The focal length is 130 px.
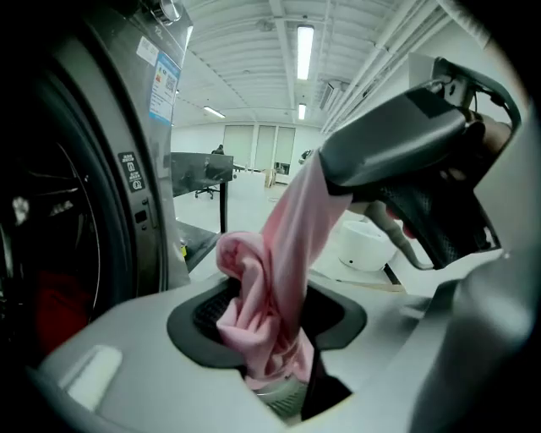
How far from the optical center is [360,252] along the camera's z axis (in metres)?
1.027

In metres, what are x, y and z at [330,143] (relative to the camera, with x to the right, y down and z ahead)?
(0.024, -0.028, 0.044)

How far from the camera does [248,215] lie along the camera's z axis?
2.096 m

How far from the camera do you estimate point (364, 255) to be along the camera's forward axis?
1.007 meters

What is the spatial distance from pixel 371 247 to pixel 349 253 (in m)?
0.225

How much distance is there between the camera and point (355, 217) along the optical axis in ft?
5.518

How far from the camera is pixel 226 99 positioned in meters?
2.981

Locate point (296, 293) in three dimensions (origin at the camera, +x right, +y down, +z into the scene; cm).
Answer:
(1.9, 5.2, 7.6)

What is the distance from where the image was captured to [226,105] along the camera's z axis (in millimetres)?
3333

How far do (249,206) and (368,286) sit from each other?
2168mm

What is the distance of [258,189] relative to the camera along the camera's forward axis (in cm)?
298.3

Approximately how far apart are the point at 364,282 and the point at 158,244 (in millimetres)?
1416

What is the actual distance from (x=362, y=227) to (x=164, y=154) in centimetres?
157.7

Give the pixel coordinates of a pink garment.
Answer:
(280, 253)

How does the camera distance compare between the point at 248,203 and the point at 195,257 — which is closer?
the point at 195,257

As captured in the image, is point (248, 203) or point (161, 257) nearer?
point (161, 257)

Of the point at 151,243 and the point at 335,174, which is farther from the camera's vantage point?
the point at 151,243

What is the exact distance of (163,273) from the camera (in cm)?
19.0
